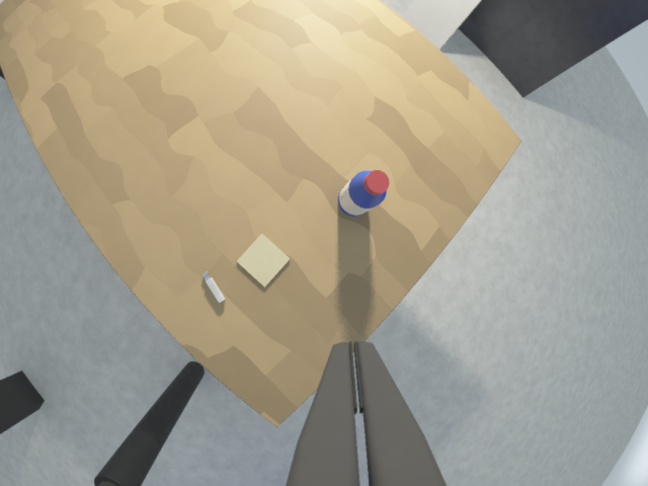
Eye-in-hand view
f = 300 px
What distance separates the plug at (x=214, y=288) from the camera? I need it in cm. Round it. 43 cm
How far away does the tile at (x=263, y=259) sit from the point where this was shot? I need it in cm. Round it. 45 cm
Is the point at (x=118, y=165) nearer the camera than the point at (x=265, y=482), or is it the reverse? the point at (x=118, y=165)
